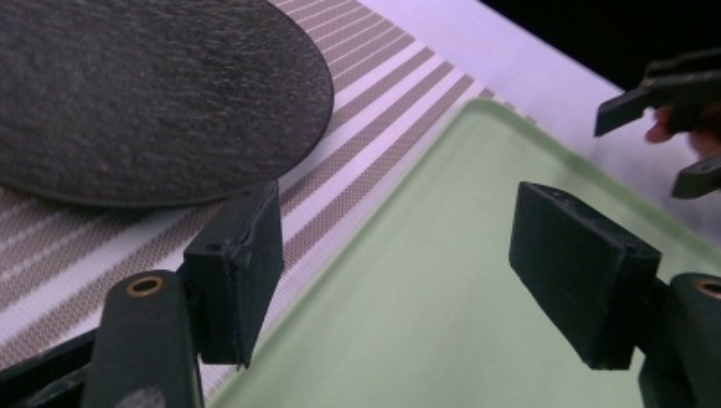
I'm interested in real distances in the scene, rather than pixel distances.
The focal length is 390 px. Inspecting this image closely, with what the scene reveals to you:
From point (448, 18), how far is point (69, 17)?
0.341 m

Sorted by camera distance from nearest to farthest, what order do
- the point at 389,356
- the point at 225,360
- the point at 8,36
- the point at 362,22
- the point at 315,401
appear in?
the point at 225,360 < the point at 315,401 < the point at 389,356 < the point at 8,36 < the point at 362,22

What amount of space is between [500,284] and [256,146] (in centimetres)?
16.0

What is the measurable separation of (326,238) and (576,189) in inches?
8.44

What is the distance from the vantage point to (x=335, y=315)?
0.603 feet

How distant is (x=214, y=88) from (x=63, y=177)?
0.332ft

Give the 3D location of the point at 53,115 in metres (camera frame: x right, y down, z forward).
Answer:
(-0.150, -0.043, 0.187)

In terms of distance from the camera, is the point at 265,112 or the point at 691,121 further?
the point at 691,121

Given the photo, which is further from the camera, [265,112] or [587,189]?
[587,189]

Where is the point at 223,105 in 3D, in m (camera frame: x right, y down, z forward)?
(-0.081, -0.059, 0.231)

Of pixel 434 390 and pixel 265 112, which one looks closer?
pixel 434 390

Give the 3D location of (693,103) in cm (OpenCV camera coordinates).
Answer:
(23.2, -7.0, 27.2)

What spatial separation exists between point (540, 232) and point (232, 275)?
0.070 m

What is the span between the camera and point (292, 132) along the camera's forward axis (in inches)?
8.82

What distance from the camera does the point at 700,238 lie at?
0.304m

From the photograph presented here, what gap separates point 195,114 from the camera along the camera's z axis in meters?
0.220

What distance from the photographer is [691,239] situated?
304 millimetres

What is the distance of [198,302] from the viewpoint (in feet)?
0.234

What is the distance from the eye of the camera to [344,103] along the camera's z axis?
283 mm

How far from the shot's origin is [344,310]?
0.613ft

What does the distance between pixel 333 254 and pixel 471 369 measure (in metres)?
0.088

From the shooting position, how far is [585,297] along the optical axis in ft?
0.255

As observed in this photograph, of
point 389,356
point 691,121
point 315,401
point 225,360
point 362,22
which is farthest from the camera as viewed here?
point 362,22
